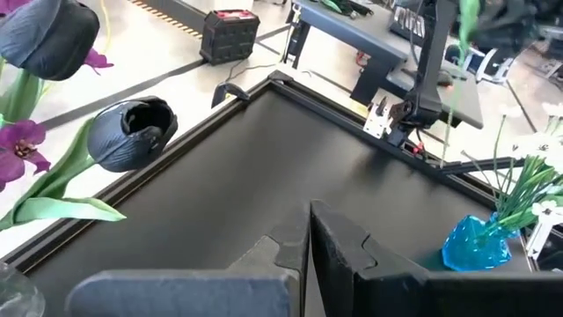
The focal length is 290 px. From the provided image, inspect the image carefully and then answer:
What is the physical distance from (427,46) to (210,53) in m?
2.047

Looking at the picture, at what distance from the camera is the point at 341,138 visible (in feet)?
2.332

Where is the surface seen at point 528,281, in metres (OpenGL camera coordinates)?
(0.030, -0.015, -0.034)

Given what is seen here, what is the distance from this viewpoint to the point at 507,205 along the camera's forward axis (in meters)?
0.428

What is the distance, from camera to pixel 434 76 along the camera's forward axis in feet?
2.128

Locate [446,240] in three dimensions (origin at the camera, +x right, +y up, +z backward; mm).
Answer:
(310, -152, -540)

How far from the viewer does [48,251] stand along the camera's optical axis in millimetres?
334

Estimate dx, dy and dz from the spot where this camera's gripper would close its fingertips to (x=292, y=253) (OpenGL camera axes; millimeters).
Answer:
(-8, -2, 45)

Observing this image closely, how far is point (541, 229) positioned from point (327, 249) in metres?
0.800

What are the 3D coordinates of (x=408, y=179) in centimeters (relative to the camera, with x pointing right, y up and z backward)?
(29.8, -4.3, -68.0)

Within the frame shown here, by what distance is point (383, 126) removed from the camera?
78.6 centimetres

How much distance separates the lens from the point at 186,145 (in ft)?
1.689

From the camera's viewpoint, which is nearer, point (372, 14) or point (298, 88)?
point (298, 88)

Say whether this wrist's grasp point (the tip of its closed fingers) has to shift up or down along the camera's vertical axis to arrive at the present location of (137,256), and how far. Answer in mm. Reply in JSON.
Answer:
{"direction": "down", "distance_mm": 104}

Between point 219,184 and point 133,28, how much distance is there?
8.531ft

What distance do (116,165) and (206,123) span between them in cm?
44.9

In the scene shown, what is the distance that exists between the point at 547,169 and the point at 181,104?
193.9 centimetres

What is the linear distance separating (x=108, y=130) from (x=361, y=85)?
1036 millimetres

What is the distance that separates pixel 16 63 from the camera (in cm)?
13.7

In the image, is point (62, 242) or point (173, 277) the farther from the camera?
point (62, 242)

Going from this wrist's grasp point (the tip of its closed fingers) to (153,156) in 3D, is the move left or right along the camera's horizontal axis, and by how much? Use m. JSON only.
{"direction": "left", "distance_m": 0.075}

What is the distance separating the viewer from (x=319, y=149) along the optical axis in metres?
0.652

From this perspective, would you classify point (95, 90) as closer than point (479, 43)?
No

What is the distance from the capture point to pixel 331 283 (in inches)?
2.98

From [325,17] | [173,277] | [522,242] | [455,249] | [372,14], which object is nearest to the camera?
[173,277]

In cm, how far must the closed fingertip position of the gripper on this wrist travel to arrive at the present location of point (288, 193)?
41.7

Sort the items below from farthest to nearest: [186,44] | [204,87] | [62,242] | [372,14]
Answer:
[186,44] → [204,87] → [372,14] → [62,242]
